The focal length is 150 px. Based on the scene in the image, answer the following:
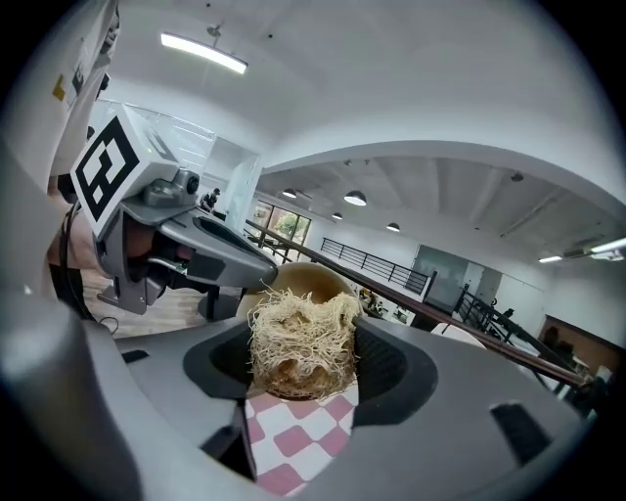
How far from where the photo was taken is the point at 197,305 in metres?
1.40

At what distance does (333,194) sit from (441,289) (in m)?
6.27

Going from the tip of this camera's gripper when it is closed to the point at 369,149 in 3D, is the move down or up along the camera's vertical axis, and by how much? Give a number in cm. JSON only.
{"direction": "up", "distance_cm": 100.3}

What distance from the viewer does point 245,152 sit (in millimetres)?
2563

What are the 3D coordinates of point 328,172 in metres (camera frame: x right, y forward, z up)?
(0.624, 4.915, 2.583)

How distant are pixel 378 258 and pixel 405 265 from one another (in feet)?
4.18

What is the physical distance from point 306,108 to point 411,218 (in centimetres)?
575.2

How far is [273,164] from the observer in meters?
2.53

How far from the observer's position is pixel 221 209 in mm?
3769

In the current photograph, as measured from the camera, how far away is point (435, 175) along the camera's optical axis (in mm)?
2966

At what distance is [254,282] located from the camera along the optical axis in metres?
0.13

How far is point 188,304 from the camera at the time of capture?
134.0 cm

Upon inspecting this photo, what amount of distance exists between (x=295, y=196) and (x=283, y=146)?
273.9 cm

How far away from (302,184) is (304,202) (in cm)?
80.3

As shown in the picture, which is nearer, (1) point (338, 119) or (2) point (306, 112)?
(1) point (338, 119)

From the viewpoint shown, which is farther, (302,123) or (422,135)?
(302,123)

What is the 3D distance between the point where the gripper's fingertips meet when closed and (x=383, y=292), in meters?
1.07

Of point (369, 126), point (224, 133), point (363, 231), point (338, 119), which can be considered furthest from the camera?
point (363, 231)

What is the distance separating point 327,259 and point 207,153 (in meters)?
2.77

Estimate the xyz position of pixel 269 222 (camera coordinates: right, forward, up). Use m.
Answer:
(-1.955, 6.847, 1.090)

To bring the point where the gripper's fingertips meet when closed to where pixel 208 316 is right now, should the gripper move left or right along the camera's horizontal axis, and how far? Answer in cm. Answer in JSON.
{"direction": "left", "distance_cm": 109.4}

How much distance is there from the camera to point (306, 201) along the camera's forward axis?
6.04m

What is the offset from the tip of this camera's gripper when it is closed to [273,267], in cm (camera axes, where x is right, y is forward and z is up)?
(-2.9, 3.3, 3.2)

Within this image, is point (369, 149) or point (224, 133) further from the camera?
point (224, 133)

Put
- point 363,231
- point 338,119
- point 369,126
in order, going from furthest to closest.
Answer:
point 363,231, point 338,119, point 369,126

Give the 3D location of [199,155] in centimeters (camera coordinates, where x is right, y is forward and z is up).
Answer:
(-197.1, 200.3, 160.0)

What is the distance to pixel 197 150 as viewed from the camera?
195.6cm
